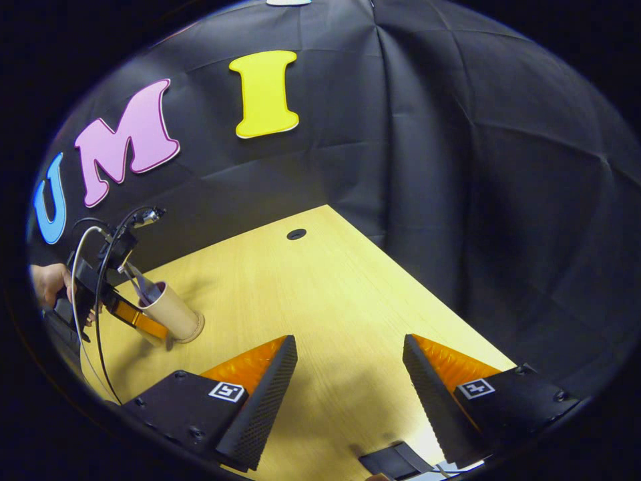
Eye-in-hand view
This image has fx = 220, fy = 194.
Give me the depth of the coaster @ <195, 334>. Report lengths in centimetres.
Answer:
30.8 cm from the camera.
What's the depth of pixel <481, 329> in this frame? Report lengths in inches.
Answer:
Estimated at 19.7 in.
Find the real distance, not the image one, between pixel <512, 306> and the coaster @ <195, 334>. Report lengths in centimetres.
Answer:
It's about 74.0 cm.
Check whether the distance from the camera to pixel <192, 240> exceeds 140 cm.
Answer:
no
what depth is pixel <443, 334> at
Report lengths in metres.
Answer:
0.224 m.
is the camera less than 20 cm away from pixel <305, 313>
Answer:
no
